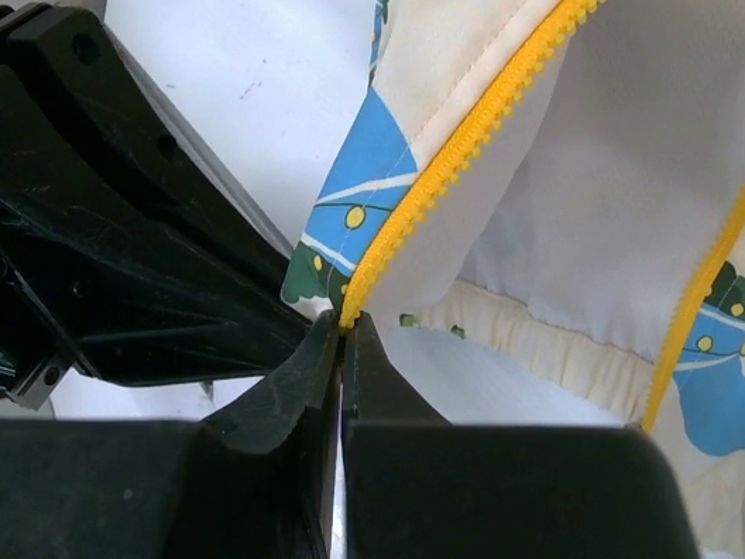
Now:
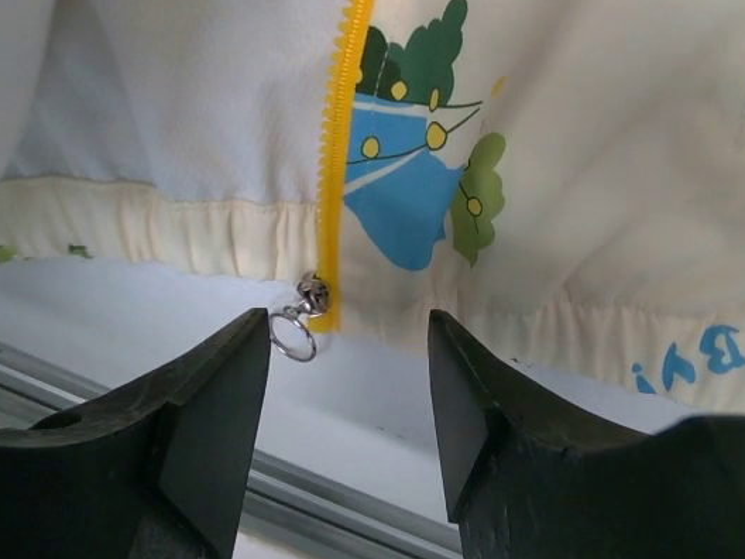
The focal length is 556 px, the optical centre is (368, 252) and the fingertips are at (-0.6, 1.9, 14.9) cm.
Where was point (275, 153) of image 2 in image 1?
[618, 313]
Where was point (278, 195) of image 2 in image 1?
[610, 339]
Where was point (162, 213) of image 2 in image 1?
[525, 325]
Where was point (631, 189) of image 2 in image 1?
out of view
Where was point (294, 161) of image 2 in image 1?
[627, 318]
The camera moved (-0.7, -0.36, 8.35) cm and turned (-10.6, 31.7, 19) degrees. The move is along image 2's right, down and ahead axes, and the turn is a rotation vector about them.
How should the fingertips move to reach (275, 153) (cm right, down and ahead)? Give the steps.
In image 1: (618, 313)
Lens distortion: small
With the camera's turn undone = (618, 313) rotated by (10.6, -31.7, -19) degrees = (289, 179)
Shift in y = 179 - 153 = 26 px
Pixels from centre = 179 - 252 = -73 px
Depth = (focal length · move down - pixels from centre · move ahead) / shift = (556 · (-0.36) - (-73) · 8.35) / 26 = (-200.16 - (-609.55)) / 26 = 409.39 / 26 = 15.7 cm
Right of the camera = (x - centre x) · depth / focal length = (275 - 368) · 15.7 / 556 = -2.6 cm
Down from the camera = (y - centre y) · depth / focal length = (153 - 252) · 15.7 / 556 = -2.8 cm
Offset = (right, down, depth) - fingertips = (-2.6, -2.8, 15.7) - (-0.6, 1.9, 14.9) = (-2.0, -4.7, 0.8) cm
Between the fingers? no
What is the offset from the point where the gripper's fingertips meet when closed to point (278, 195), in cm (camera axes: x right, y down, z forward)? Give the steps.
In image 1: (610, 339)
Lens distortion: small, but the point shifts too little to triangulate reliably
Estimated depth ≈ 16.2 cm
Right of the camera = (x - centre x) · depth / focal length = (278 - 368) · 16.2 / 556 = -2.6 cm
Down from the camera = (y - centre y) · depth / focal length = (195 - 252) · 16.2 / 556 = -1.7 cm
Offset = (right, down, depth) - fingertips = (-2.6, -1.7, 16.2) - (-0.6, 1.9, 14.9) = (-2.0, -3.6, 1.3) cm
Between the fingers? no
